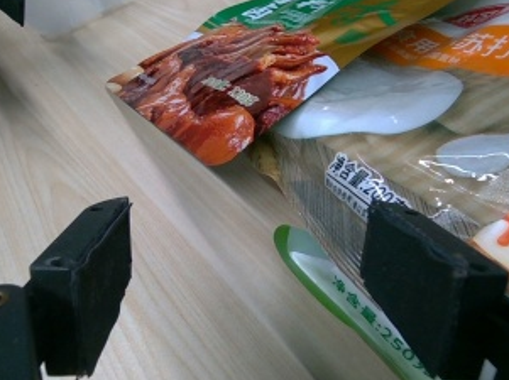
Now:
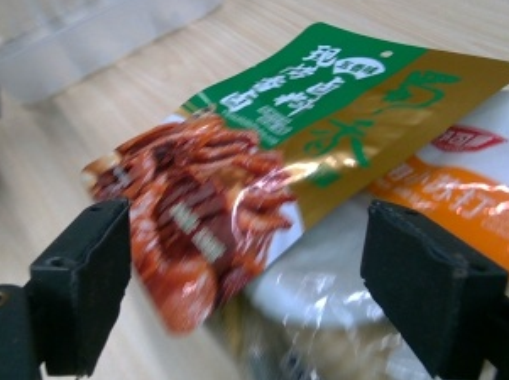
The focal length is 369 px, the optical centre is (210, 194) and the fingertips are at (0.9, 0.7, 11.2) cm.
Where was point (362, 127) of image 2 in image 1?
[388, 4]
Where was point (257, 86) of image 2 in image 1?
[277, 1]
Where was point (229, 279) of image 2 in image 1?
[268, 113]
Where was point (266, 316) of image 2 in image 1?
[308, 137]
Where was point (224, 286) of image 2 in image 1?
[263, 119]
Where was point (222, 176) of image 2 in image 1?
[251, 53]
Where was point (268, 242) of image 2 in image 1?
[304, 83]
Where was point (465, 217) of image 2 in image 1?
[499, 57]
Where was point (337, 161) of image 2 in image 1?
[365, 26]
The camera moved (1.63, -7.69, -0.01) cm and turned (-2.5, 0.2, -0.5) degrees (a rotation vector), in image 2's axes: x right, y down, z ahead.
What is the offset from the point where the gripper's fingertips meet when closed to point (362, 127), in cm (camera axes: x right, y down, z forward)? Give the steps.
Same point in image 1: (388, 4)
Lens distortion: small
Corrected for the turn = (388, 4) rotated by (2.5, -0.2, 0.5) degrees = (392, -15)
Disparity in y = -15 − 127 = -142 px
Pixels from centre = -15 − 194 = -209 px
Depth = (focal length × move down − pixels from centre × move ahead) ÷ disparity = (369 × (-7.69) − (-209) × (-0.01)) ÷ (-142) = (-2837.61 − 2.09) ÷ (-142) = -2839.7 ÷ (-142) = 20.0 cm
Right of the camera = (x − centre x) × depth ÷ focal length = (362 − 210) × 20.0 ÷ 369 = 8.2 cm
Down from the camera = (y − centre y) × depth ÷ focal length = (127 − 194) × 20.0 ÷ 369 = -3.6 cm
From the fingertips = (right, down, depth) − fingertips = (8.2, -3.6, 20.0) − (0.9, 0.7, 11.2) = (7.3, -4.3, 8.8) cm
Would closing now pinch that exact spot? no
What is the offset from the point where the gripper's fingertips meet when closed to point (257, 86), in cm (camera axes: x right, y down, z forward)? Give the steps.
Same point in image 1: (277, 1)
Lens distortion: small
Corrected for the turn = (277, 1) rotated by (2.5, -0.2, 0.5) degrees = (279, -19)
Disparity in y = -19 − 86 = -105 px
Pixels from centre = -19 − 194 = -213 px
Depth = (focal length × move down − pixels from centre × move ahead) ÷ disparity = (369 × (-7.69) − (-213) × (-0.01)) ÷ (-105) = (-2837.61 − 2.13) ÷ (-105) = -2839.74 ÷ (-105) = 27.0 cm
Right of the camera = (x − centre x) × depth ÷ focal length = (257 − 210) × 27.0 ÷ 369 = 3.4 cm
Down from the camera = (y − centre y) × depth ÷ focal length = (86 − 194) × 27.0 ÷ 369 = -7.9 cm
From the fingertips = (right, down, depth) − fingertips = (3.4, -7.9, 27.0) − (0.9, 0.7, 11.2) = (2.5, -8.6, 15.8) cm
Would closing now pinch that exact spot? no
